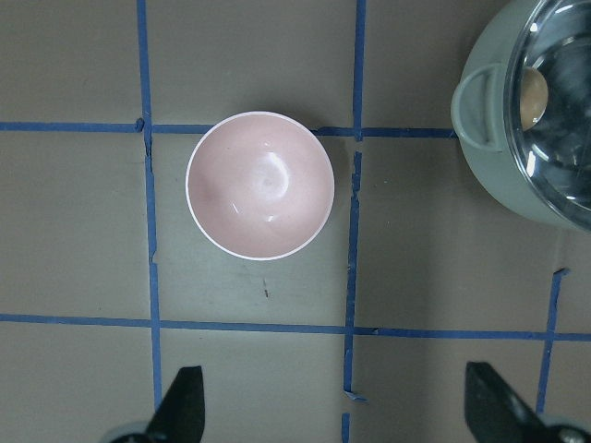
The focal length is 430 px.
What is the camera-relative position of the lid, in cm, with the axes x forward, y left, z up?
(42.5, -24.8, 11.7)
